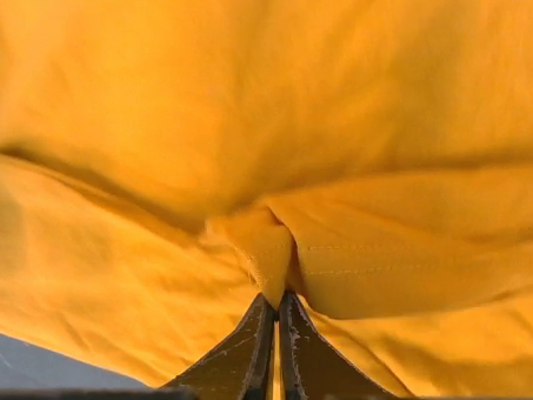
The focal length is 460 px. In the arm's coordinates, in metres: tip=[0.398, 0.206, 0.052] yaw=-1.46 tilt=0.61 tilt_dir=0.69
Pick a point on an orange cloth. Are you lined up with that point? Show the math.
Orange cloth: at (384, 72)
Where the gripper would land if it went straight down: (296, 279)
Error right in the picture ≈ 0.024 m
Error up in the picture ≈ 0.071 m
Picture right, in the arm's axes = (cos(yaw), sin(yaw)) = (cos(-1.46), sin(-1.46)) = (0.111, -0.994)
Picture up, in the arm's axes = (-sin(yaw), cos(yaw)) = (0.994, 0.111)
Move = error right × picture right + error up × picture up = 0.024 × (0.111, -0.994) + 0.071 × (0.994, 0.111) = (0.073, -0.016) m
New position = tip + move = (0.398, 0.206) + (0.073, -0.016) = (0.471, 0.190) m
Distance to move = √(0.073² + (-0.016)²) = 0.075 m
Lined up (within 0.02 m)? 0.075 ≥ 0.02, so no
